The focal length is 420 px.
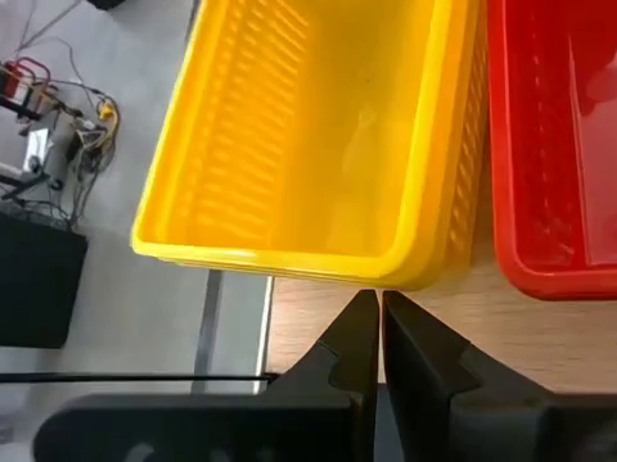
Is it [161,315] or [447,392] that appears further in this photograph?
[161,315]

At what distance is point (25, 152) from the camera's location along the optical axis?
3.029m

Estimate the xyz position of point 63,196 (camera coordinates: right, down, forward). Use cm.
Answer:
(-156.9, -21.8, 279.3)

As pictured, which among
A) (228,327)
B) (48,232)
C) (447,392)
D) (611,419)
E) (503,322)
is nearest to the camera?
(611,419)

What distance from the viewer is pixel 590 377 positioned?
147 millimetres

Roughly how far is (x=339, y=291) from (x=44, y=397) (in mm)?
2634

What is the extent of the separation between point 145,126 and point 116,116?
389 millimetres

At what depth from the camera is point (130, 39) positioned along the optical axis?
2.840 meters

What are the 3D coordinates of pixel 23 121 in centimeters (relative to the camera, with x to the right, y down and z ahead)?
(-208.3, -80.6, 321.0)

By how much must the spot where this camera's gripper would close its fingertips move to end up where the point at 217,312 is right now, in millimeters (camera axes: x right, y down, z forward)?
(-370, 299, 1547)

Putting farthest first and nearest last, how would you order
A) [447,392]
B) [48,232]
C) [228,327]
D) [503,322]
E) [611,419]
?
[48,232] > [228,327] > [503,322] > [447,392] > [611,419]

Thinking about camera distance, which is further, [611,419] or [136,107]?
[136,107]

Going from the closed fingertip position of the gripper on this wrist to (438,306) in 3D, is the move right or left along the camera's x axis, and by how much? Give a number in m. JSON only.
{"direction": "right", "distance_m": 0.042}

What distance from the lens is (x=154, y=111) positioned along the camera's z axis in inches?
94.17

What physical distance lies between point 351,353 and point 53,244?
2.649 m

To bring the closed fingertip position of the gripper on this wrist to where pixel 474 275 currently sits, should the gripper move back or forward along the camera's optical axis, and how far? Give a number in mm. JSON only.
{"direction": "forward", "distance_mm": 76}

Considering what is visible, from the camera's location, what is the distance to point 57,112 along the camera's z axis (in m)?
2.941

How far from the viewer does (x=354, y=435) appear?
3.6cm

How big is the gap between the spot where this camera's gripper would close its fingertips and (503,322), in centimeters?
9.2

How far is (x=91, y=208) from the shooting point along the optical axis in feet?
8.329

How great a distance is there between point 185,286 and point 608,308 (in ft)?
5.907

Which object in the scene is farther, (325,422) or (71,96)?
(71,96)

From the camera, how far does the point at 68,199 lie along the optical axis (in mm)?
2750

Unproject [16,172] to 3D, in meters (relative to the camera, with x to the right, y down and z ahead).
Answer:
(-1.984, -0.397, 2.978)

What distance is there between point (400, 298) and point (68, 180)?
3.176 m

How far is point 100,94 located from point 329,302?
3131 mm

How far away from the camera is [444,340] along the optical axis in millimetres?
74
